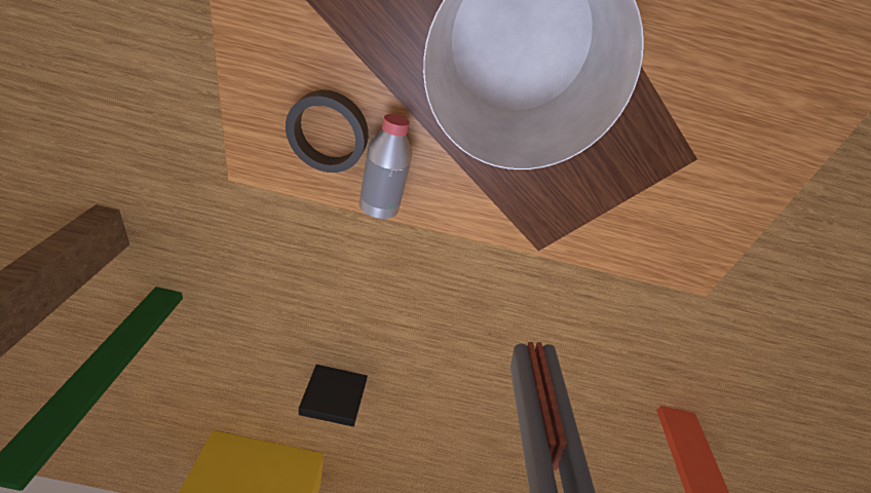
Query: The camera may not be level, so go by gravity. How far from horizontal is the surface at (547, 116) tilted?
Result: About 78 deg
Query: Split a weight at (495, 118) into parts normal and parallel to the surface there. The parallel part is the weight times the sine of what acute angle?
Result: About 77 deg
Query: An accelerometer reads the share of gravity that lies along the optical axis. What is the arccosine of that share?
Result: About 38 deg
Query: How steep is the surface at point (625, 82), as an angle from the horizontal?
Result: About 89 deg
